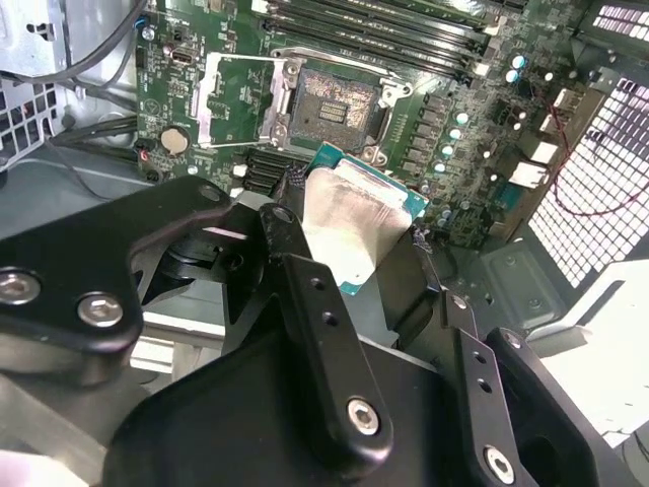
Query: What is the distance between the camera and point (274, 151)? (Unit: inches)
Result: I'd say 12.4 inches.
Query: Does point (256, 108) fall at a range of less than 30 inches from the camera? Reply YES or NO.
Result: YES.
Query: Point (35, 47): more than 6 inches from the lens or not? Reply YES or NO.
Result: YES.
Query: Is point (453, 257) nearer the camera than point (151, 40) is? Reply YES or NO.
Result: NO.
